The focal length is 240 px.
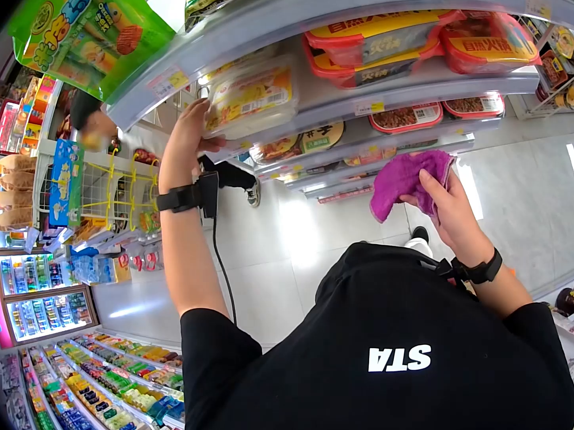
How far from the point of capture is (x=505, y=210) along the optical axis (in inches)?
38.76

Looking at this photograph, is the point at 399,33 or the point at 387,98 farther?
the point at 387,98

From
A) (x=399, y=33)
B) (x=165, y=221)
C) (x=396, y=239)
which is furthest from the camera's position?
(x=396, y=239)

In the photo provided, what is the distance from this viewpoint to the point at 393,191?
33.4 cm

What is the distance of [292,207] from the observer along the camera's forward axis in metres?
1.64

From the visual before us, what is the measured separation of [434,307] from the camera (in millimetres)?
229

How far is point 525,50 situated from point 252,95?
457 millimetres

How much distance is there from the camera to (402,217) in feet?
3.97

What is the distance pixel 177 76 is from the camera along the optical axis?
218 millimetres

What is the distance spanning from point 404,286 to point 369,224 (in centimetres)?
106.4

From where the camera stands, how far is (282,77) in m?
0.33

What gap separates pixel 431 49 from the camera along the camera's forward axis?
0.23 meters

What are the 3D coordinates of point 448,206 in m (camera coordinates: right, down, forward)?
(0.201, -0.012, 0.257)

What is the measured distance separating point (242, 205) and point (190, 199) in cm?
123.4

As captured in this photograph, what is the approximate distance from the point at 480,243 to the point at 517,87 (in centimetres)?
33.7

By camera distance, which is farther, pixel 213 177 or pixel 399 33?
pixel 213 177

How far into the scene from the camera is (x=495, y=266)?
0.25 meters

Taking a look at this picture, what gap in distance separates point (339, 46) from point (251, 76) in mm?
191

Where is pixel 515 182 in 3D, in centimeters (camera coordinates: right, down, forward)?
(134.3, -20.7, 95.6)

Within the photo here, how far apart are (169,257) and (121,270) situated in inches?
89.26

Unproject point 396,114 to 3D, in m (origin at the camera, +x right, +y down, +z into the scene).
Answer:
(0.225, -0.217, 0.446)

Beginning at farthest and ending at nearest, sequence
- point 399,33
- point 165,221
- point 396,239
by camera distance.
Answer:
point 396,239 → point 165,221 → point 399,33
